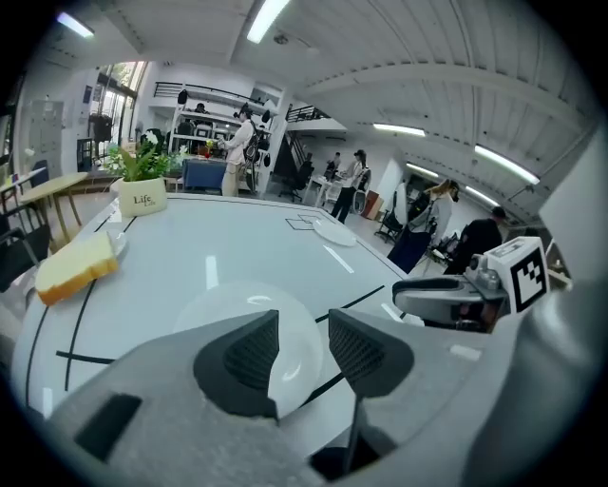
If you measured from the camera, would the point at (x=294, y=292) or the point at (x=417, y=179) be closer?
The point at (x=294, y=292)
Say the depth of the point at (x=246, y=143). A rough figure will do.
1.7 meters
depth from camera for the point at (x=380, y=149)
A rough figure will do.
4.2 meters
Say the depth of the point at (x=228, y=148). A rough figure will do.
1.7 meters
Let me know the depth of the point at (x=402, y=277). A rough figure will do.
0.4 meters
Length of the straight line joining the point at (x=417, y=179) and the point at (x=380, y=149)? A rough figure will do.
2.3 meters
